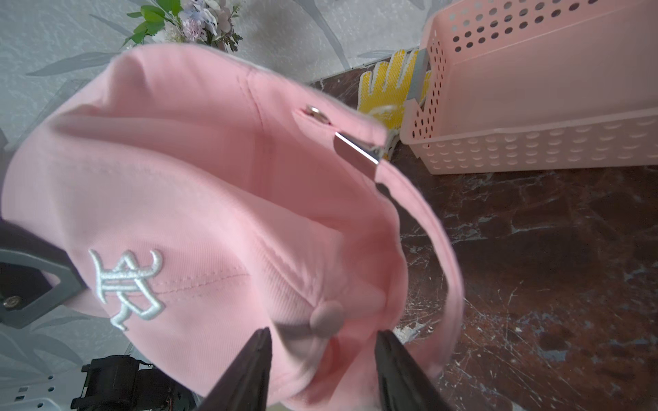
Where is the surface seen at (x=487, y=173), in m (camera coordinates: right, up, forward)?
(0.202, 0.038, 0.281)

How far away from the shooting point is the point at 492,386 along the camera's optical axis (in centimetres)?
20.8

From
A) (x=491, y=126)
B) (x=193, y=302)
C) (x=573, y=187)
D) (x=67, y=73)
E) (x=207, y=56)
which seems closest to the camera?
(x=207, y=56)

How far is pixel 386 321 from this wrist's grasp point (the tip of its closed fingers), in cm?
4.5

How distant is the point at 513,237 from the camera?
0.790 feet

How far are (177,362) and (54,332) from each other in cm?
76.4

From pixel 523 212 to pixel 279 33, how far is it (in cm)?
62.9

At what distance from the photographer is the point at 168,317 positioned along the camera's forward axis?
0.445 feet

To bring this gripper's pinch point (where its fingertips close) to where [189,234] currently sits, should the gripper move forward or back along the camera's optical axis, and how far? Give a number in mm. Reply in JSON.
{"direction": "forward", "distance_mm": 25}

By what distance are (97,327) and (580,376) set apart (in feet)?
3.151

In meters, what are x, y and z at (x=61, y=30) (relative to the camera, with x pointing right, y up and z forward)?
(-0.591, 0.374, 0.524)

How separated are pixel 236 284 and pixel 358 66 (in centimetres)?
56.1

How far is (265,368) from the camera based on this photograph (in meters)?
0.084

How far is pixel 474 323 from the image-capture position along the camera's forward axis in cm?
23.3

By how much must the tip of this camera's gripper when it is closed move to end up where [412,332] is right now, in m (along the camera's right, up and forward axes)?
(0.103, -0.082, 0.167)

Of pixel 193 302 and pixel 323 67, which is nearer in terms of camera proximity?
pixel 193 302

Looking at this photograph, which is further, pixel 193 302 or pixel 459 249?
pixel 459 249

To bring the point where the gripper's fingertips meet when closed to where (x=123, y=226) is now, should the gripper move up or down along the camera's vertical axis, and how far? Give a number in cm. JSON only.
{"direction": "up", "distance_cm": 4.1}

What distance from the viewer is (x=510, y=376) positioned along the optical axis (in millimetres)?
204

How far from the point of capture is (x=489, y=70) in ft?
1.074

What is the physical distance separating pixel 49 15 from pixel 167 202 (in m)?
0.766

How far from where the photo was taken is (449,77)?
360mm

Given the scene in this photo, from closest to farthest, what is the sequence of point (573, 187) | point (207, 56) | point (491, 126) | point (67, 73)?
1. point (207, 56)
2. point (573, 187)
3. point (491, 126)
4. point (67, 73)

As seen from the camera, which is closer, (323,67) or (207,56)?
(207,56)

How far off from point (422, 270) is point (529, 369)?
11.6 cm

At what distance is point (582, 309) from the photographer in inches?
7.66

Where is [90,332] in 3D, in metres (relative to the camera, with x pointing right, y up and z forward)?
(-0.631, -0.320, 0.630)
